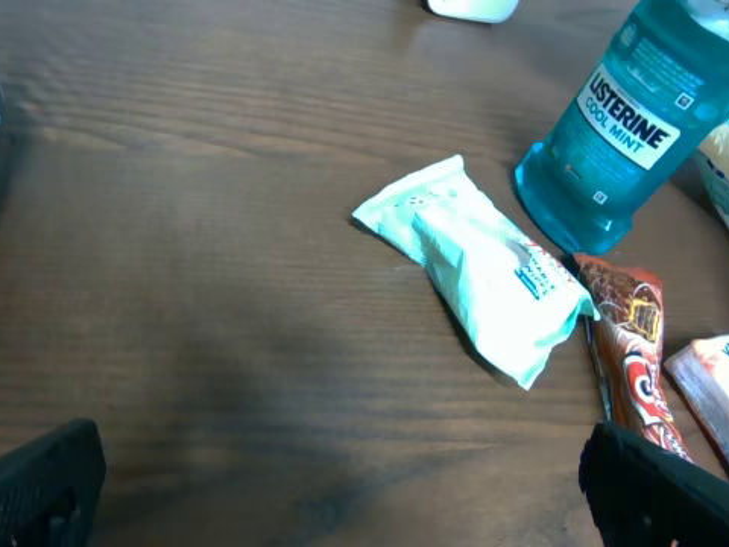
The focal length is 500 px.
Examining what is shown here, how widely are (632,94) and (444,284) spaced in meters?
0.12

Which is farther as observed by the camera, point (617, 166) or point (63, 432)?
point (617, 166)

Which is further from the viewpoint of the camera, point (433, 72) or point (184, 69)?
point (433, 72)

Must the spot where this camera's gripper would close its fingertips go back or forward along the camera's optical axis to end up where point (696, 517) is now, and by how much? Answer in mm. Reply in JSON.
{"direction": "back", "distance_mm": 30}

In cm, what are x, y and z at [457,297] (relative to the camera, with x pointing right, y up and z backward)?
(4.5, -1.1, -24.1)

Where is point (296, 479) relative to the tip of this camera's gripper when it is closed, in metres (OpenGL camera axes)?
(-0.021, -0.047, -0.098)

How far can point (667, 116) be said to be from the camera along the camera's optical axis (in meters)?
0.23

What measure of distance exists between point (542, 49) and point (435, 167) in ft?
0.84

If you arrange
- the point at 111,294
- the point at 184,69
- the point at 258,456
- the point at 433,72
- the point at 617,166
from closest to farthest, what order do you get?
the point at 258,456
the point at 111,294
the point at 617,166
the point at 184,69
the point at 433,72

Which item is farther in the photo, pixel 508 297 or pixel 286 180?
pixel 286 180

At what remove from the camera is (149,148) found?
0.27 m

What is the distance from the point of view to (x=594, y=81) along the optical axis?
0.26 m

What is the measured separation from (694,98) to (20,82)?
35.5cm

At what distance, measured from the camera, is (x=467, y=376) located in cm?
23.9

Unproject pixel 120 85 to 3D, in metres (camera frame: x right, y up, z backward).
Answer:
(-0.153, 0.117, -0.299)

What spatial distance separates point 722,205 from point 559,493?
0.25m

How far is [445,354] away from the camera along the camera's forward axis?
24.3 cm

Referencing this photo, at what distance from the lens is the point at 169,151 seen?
27.7 centimetres

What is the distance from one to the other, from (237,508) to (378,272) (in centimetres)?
13.2

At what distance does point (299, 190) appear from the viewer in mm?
284

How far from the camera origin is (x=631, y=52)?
0.23 meters

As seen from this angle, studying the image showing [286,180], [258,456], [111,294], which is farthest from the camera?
[286,180]

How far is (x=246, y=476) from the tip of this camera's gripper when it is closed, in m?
0.11

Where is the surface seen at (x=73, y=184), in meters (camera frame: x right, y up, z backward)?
(-0.151, 0.046, -0.247)

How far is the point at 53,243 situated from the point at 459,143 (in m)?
0.26

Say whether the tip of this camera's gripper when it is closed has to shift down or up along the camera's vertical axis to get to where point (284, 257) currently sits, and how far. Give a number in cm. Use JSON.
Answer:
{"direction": "up", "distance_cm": 4.2}

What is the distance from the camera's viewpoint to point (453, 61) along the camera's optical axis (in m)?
0.41
